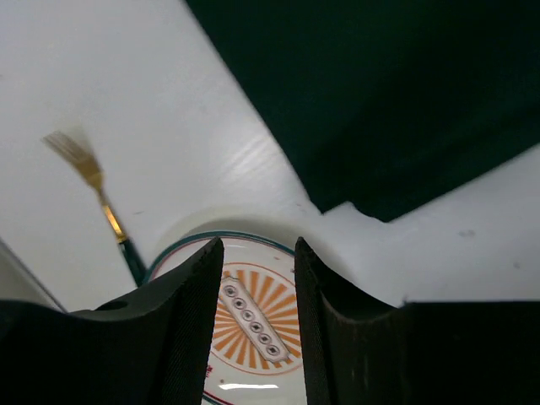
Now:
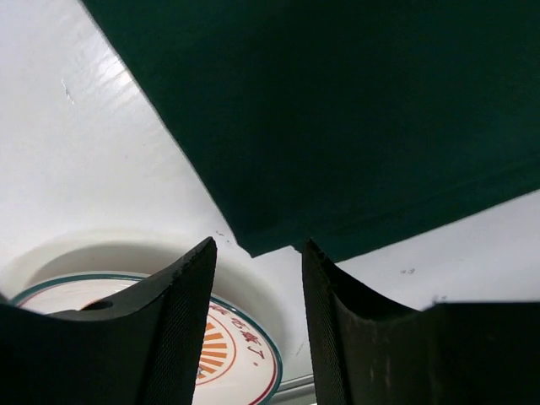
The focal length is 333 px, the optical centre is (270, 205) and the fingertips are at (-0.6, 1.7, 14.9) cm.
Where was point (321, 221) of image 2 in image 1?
[377, 176]
